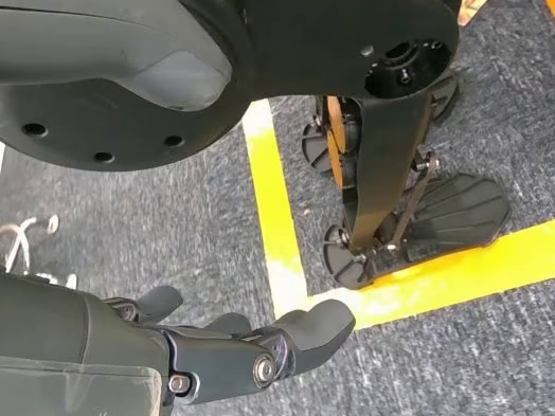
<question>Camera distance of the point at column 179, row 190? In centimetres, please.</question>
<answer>Roughly 105.5 centimetres.</answer>
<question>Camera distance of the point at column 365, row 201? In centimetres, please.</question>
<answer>Roughly 49.0 centimetres.</answer>
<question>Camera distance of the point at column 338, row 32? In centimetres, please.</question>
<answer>Roughly 24.6 centimetres.</answer>
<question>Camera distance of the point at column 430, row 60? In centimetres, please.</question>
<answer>Roughly 30.2 centimetres.</answer>
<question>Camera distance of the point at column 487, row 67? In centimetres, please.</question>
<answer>Roughly 72.6 centimetres.</answer>
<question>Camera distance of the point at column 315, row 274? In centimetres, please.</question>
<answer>Roughly 78.6 centimetres.</answer>
